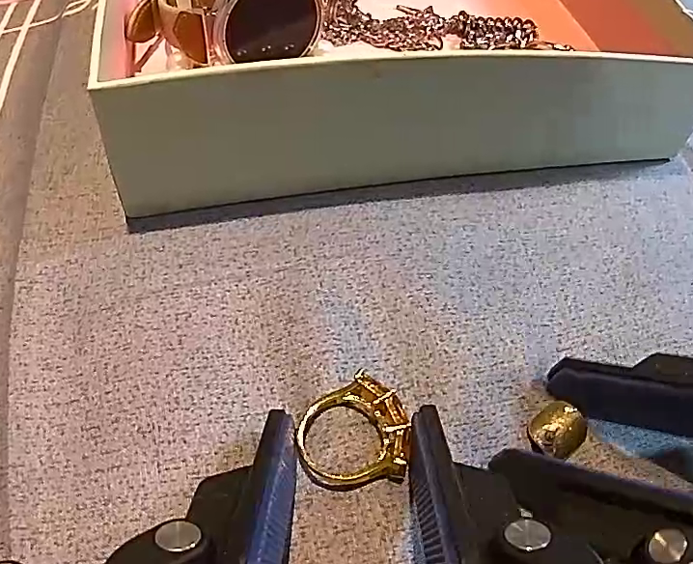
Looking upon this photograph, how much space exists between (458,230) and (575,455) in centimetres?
7.1

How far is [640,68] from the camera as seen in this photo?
0.153m

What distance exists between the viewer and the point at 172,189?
0.507 feet

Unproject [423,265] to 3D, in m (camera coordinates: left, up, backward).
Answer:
(-0.021, 0.005, -0.158)

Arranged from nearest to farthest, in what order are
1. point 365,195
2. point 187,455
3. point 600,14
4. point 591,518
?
point 591,518 → point 187,455 → point 365,195 → point 600,14

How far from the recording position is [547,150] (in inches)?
7.05

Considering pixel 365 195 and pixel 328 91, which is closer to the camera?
pixel 328 91

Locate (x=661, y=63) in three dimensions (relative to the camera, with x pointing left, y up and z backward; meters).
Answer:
(-0.095, 0.066, -0.153)

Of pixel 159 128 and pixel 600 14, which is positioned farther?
pixel 600 14

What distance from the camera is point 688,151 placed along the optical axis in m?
0.207

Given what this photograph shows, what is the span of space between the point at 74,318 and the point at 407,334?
84 mm

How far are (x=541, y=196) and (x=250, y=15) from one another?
0.360ft

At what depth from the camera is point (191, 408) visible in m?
0.128

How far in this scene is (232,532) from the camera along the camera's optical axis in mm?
83

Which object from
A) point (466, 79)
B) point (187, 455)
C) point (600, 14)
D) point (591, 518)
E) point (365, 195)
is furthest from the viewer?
point (600, 14)

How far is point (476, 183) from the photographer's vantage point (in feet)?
0.587

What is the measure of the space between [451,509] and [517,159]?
4.90 inches

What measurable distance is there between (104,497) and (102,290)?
0.179 ft

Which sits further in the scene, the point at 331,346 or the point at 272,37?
the point at 272,37

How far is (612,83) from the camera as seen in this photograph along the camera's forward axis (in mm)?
157

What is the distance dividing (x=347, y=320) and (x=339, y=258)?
1.9 cm

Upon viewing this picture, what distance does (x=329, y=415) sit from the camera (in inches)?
5.16

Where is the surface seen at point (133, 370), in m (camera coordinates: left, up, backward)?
(0.050, -0.021, -0.132)
